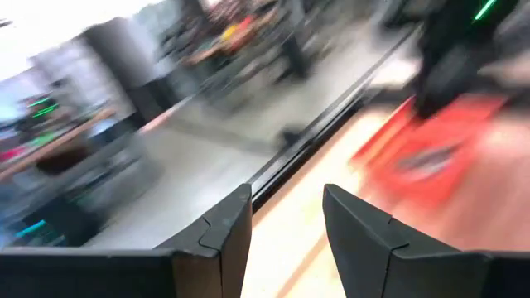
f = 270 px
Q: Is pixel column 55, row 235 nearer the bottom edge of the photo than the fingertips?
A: Yes.
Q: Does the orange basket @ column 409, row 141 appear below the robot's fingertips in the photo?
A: No.
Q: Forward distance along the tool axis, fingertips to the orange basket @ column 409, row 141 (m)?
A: 0.303 metres.
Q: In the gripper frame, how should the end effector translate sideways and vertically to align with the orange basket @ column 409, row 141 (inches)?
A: Right by 8.4 inches, down by 2.8 inches.
